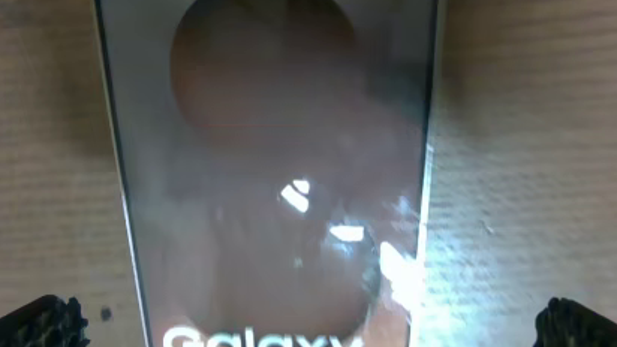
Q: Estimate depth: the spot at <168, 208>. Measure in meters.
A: Approximately 0.124 meters
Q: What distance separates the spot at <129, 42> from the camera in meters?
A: Approximately 0.108 meters
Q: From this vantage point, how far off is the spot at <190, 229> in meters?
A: Approximately 0.126 meters
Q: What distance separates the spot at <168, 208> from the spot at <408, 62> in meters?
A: Approximately 0.069 meters
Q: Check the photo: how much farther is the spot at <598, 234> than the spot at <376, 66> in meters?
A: Approximately 0.028 meters
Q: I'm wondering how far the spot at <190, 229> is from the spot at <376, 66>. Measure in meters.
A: Approximately 0.062 meters
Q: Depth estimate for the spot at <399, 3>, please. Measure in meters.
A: Approximately 0.102 meters
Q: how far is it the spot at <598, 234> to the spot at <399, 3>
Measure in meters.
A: Approximately 0.089 meters
